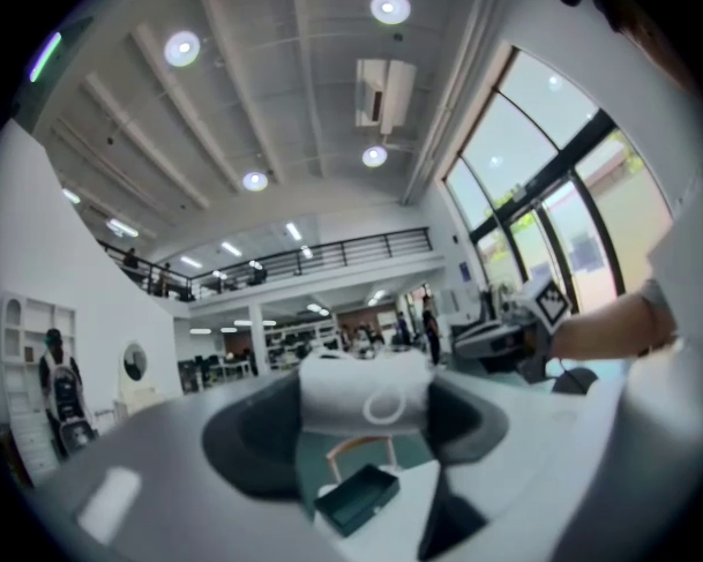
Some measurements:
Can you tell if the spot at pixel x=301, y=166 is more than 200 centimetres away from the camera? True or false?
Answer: true
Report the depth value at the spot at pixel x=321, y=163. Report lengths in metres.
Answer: Somewhere near 4.482 metres.
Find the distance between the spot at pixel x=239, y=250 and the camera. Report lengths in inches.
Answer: The spot at pixel x=239, y=250 sits about 275.8 inches away.
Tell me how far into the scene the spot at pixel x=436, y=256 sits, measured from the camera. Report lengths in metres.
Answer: I'd say 4.282 metres.
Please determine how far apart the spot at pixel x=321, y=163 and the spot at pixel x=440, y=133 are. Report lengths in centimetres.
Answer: It comes to 323.2 centimetres.
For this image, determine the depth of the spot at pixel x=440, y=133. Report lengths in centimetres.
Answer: The depth is 270.9 centimetres.
